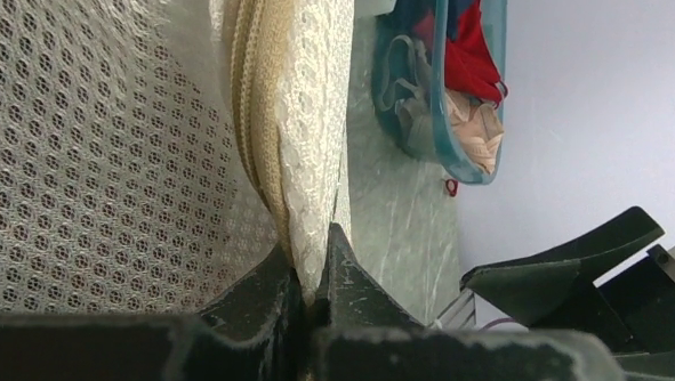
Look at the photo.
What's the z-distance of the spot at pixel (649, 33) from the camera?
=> 63.2 centimeters
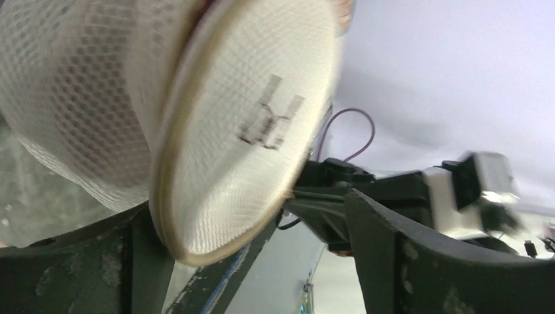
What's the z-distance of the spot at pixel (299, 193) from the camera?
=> 24.4 centimeters
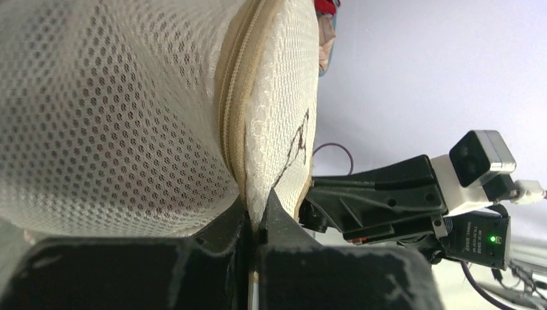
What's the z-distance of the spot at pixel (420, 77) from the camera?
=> 61.1 centimeters
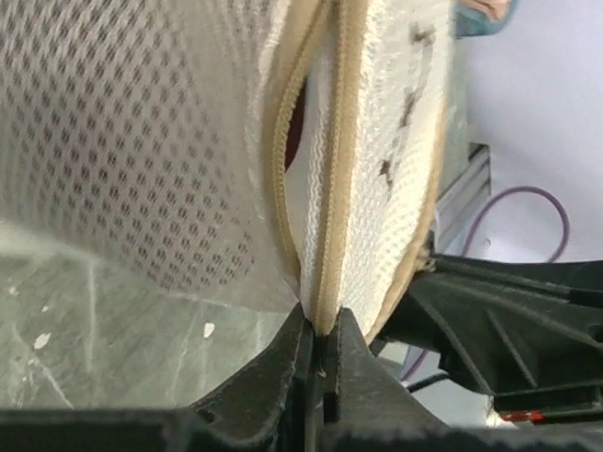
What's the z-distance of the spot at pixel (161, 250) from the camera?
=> 15.1 centimeters
